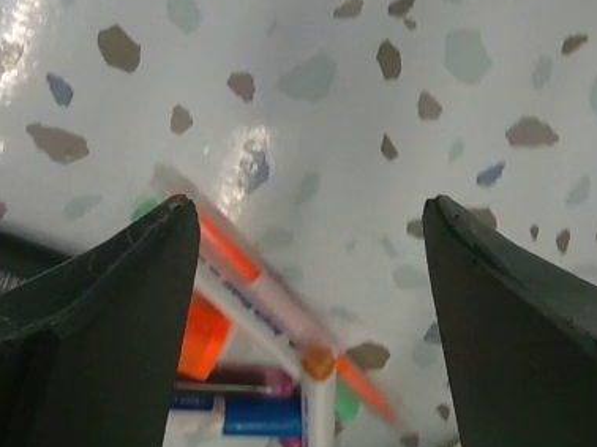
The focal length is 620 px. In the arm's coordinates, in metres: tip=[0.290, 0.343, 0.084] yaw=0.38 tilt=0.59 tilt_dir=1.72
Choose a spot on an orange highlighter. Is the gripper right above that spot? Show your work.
Orange highlighter: pixel (223, 251)
Going straight down, the gripper lands at: (279, 125)
Gap right in the picture ≈ -0.021 m
Gap up in the picture ≈ -0.044 m
Picture right, in the arm's axes = (cos(yaw), sin(yaw)) = (cos(0.38), sin(0.38)) = (0.929, 0.371)
Picture up, in the arm's axes = (-sin(yaw), cos(yaw)) = (-0.371, 0.929)
Move = gap right × picture right + gap up × picture up = -0.021 × (0.929, 0.371) + (-0.044) × (-0.371, 0.929) = (-0.003, -0.049) m
Target = tip + move = (0.290, 0.343) + (-0.003, -0.049) = (0.287, 0.294) m
Distance to move = √((-0.003)² + (-0.049)²) = 0.049 m
Lined up (within 0.02 m)? 0.049 ≥ 0.02, so no
